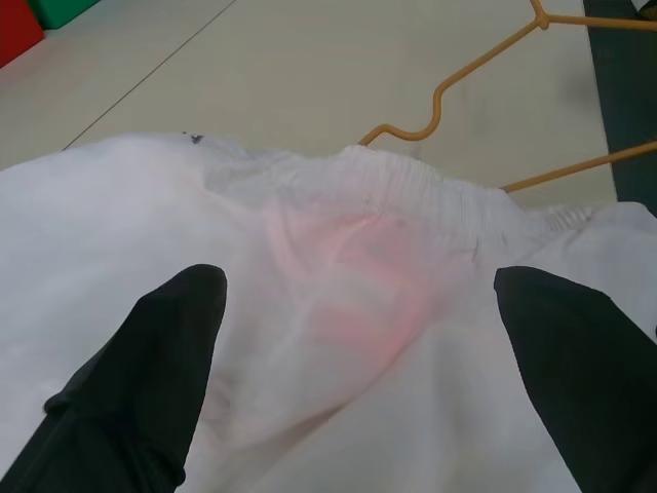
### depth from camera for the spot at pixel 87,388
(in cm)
5.9 cm

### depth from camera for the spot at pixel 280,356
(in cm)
15.4 cm

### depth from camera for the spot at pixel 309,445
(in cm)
13.1 cm

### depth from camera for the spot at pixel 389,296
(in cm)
17.3 cm

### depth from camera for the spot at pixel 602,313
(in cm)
7.1 cm

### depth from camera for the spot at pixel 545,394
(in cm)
7.9 cm

